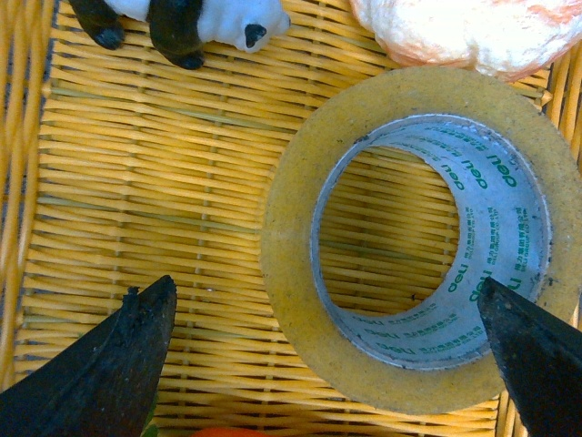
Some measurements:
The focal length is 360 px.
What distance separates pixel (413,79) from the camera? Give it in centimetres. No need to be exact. 11 cm.
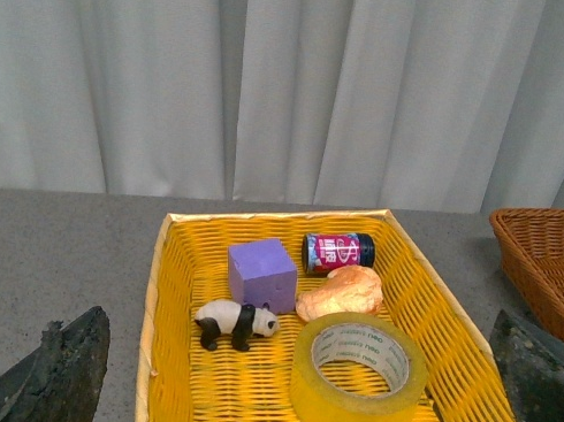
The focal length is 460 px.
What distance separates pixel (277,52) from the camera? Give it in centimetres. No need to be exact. 59 cm.
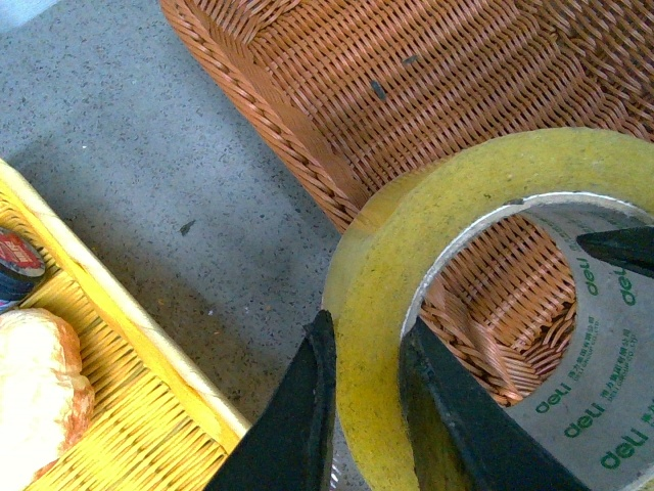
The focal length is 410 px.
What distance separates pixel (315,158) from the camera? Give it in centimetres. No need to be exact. 22 cm.
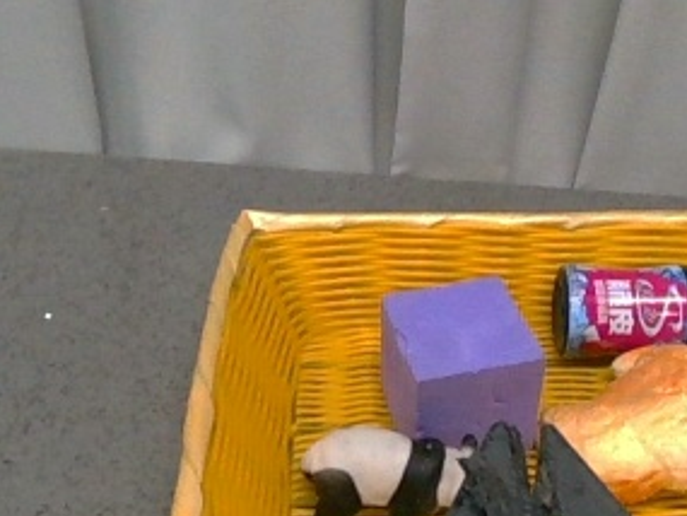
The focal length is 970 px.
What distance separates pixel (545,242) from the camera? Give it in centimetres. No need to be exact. 51 cm.
